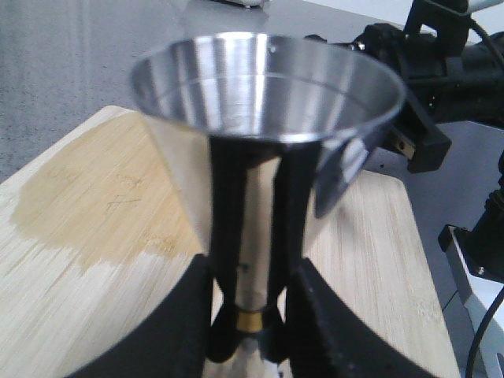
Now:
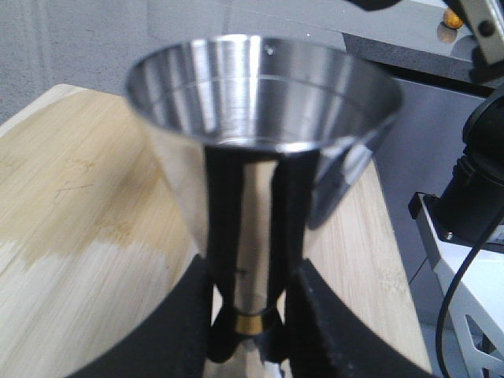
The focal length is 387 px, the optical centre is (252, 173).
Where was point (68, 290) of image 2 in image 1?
[120, 296]
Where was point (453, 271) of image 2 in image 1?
[485, 307]
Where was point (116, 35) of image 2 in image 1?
hidden
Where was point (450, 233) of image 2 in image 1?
[481, 268]
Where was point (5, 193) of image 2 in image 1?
[62, 203]
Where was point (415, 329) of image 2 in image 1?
[450, 357]
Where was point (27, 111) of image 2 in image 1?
[81, 129]
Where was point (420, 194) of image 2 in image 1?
[451, 227]
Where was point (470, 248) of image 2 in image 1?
[502, 284]
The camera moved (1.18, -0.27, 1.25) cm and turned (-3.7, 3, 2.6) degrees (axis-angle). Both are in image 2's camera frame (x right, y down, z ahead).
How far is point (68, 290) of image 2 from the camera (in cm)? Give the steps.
In image 1: (120, 296)
Lens distortion: small
Without the rotation = (120, 296) rotated by (3.7, -3, -2.6) degrees = (105, 277)
Parallax in x = 105 - 68 = 37 px
Pixels from centre = 105 - 252 = -147 px
Depth = (focal length * move right - pixels from centre * move ahead) / parallax = (387 * 1.18 - (-147) * 1.25) / 37 = (456.66 - (-183.75)) / 37 = 640.41 / 37 = 17.3 cm
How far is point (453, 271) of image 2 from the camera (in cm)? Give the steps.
In image 1: (485, 307)
Lens distortion: small
Without the rotation = (485, 307) rotated by (3.7, -3, -2.6) degrees = (459, 266)
Parallax in x = 459 - 453 = 6 px, too small to triangulate
Depth by eye ~ 42.1 cm
